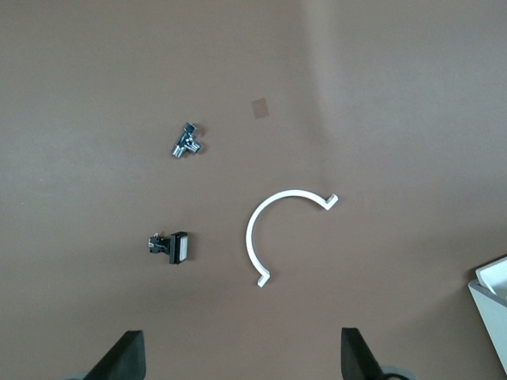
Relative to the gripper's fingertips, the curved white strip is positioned 5.7 centimetres right, 5.6 centimetres up and 39.8 centimetres forward.
